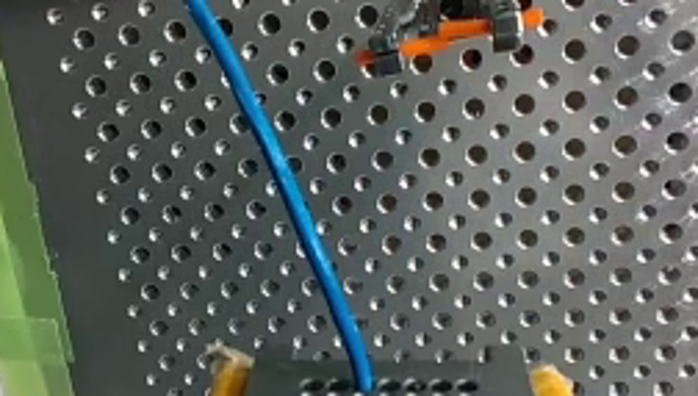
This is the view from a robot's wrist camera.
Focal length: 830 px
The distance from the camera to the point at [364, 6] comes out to 34.0 cm.
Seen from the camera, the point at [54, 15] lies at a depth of 36.1 cm.
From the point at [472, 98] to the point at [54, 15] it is 17.7 cm.
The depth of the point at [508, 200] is 35.7 cm.
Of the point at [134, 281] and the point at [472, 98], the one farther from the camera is the point at [134, 281].
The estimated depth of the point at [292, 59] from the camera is 34.9 cm.
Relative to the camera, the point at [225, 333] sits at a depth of 40.6 cm.
